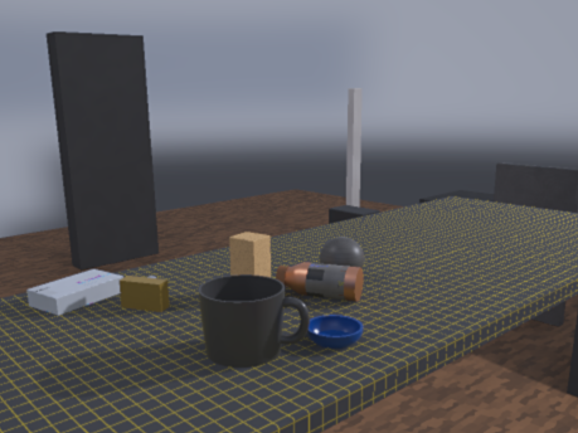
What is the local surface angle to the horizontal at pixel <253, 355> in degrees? 84
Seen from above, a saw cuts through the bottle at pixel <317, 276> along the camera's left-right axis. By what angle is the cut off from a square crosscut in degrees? 69
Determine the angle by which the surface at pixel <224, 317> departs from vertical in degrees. 3
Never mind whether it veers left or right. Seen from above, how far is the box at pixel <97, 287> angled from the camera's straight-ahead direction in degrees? 34
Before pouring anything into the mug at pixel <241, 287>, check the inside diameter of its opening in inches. 3.5
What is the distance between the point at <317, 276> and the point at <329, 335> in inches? 5.0
